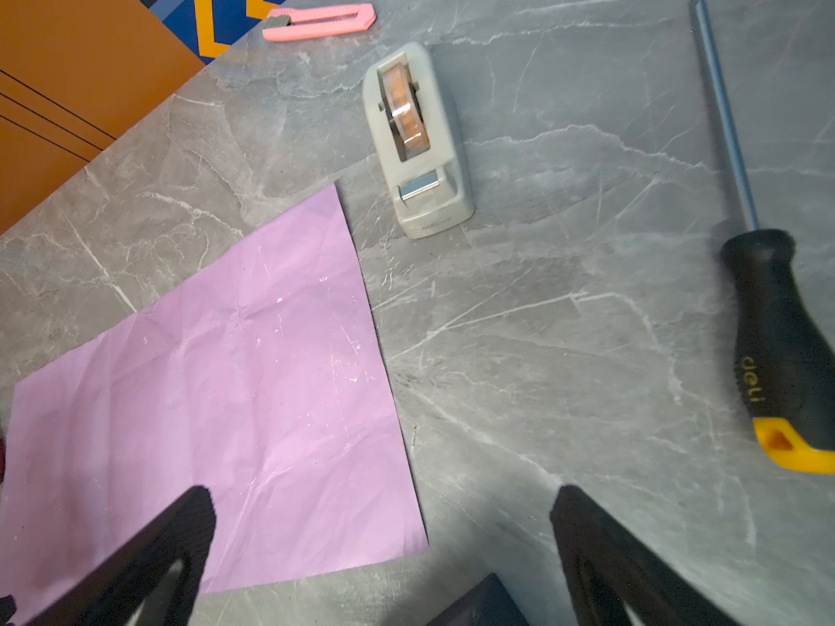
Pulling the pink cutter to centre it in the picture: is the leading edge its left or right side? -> Right
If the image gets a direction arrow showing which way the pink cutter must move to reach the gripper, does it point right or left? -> Right
